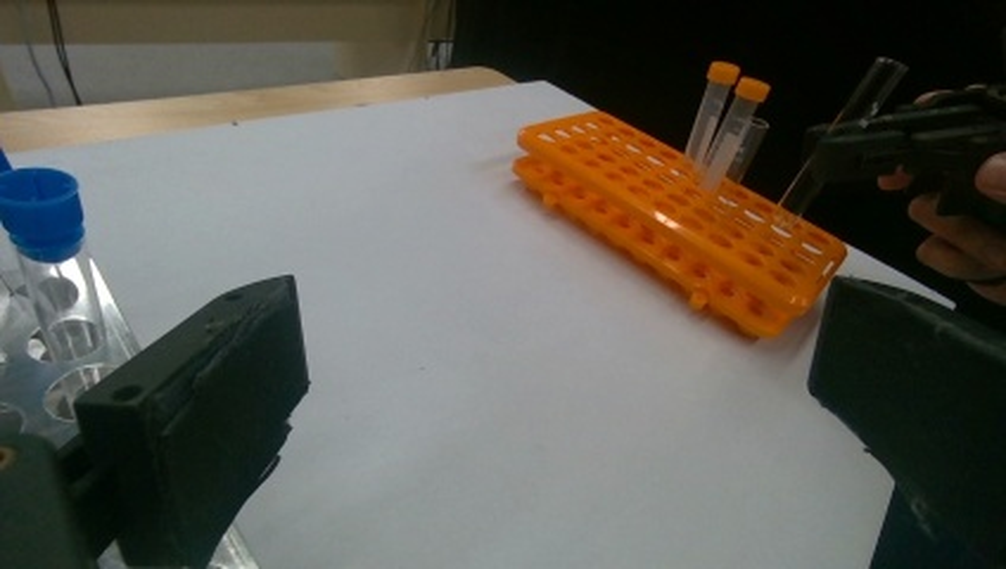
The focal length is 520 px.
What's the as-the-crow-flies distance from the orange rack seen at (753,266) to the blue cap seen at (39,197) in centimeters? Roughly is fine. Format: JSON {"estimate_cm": 34}
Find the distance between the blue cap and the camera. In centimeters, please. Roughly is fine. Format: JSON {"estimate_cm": 13}
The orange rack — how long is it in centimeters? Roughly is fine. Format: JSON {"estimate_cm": 24}
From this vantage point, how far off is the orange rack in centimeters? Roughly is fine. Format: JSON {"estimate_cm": 33}
